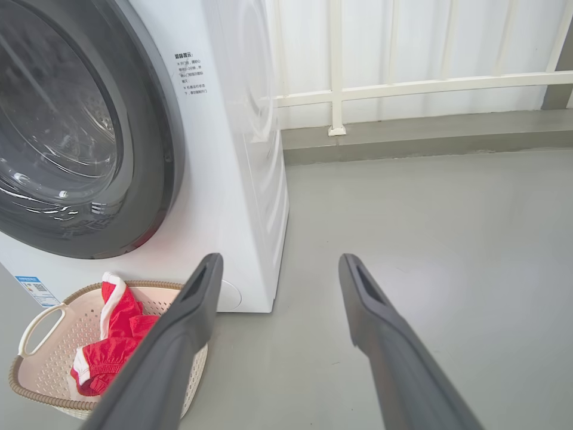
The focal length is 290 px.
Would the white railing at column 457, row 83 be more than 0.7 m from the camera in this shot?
yes
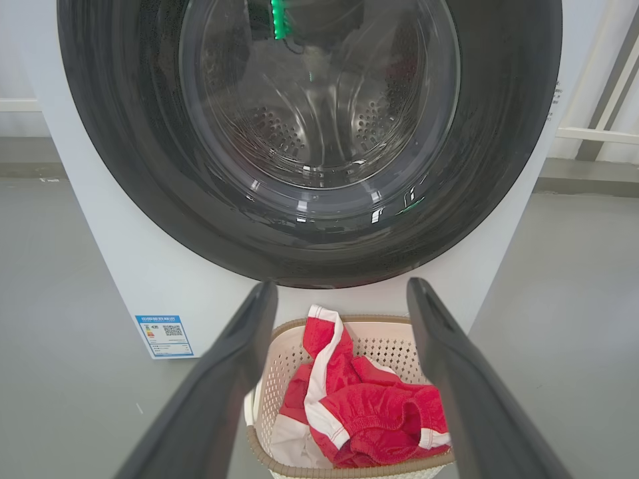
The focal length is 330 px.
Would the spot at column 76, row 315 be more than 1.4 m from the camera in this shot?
no
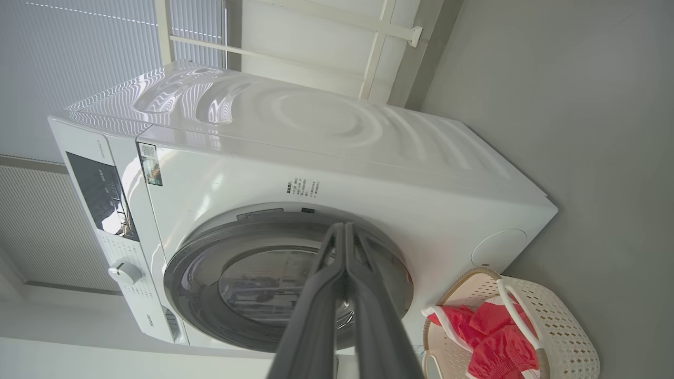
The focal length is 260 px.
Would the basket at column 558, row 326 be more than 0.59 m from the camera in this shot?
no
